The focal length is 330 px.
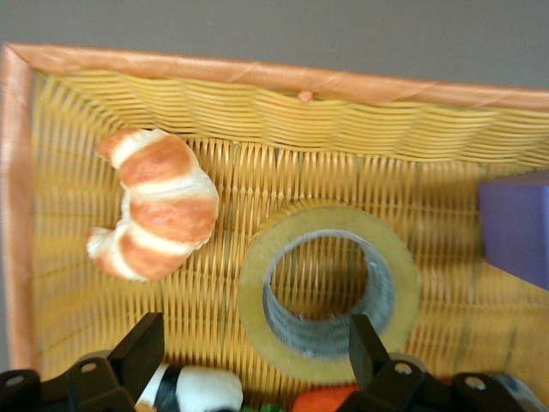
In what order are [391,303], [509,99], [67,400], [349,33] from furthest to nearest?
[349,33], [391,303], [509,99], [67,400]

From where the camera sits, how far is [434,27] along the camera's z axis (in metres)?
0.230

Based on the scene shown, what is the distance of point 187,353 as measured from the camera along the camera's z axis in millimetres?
258

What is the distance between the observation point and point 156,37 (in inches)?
9.12

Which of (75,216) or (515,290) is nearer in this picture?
(75,216)

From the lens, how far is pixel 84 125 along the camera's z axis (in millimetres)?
211

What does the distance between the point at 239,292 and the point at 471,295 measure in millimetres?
175

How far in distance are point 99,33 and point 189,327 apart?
0.224 meters

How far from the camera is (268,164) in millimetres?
242

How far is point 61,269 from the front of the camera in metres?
0.213

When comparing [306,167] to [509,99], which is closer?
[509,99]

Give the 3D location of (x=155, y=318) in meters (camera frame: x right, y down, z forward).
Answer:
(-0.053, 0.047, 0.143)

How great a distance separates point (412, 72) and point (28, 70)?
0.781 ft

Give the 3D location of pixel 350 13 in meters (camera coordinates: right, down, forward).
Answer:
(0.051, -0.137, 0.229)

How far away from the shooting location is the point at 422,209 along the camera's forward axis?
0.243 m

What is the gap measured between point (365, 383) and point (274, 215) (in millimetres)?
124

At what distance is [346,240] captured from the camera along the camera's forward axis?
0.813 ft

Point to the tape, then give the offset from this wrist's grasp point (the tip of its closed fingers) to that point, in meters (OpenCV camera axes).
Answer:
(252, 287), offset (-0.005, -0.015, 0.037)
